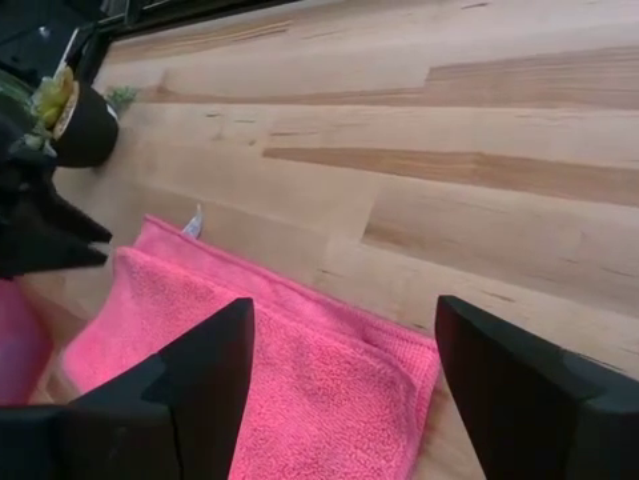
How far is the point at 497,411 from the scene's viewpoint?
0.257 feet

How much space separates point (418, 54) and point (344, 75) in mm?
56

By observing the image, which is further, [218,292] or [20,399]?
[20,399]

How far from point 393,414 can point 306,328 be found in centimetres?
7.0

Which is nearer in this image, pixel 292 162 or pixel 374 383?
pixel 374 383

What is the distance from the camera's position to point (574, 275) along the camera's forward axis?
18.7cm

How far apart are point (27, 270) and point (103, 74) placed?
1.269ft

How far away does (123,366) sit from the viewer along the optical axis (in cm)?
35.1

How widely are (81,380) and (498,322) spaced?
15.59 inches

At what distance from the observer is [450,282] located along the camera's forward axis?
21.7 centimetres

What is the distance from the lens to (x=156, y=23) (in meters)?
0.523

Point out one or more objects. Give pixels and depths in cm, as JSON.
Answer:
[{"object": "small potted plant", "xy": [76, 119], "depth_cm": 44.7}]

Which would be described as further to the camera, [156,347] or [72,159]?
[72,159]

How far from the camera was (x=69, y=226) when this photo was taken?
1.148ft

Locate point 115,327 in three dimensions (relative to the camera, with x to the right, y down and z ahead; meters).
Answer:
(-0.181, 0.077, 0.375)

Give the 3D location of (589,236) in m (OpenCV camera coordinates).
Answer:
(0.116, -0.001, 0.188)

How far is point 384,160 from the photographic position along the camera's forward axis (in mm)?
264

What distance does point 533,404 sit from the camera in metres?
0.068
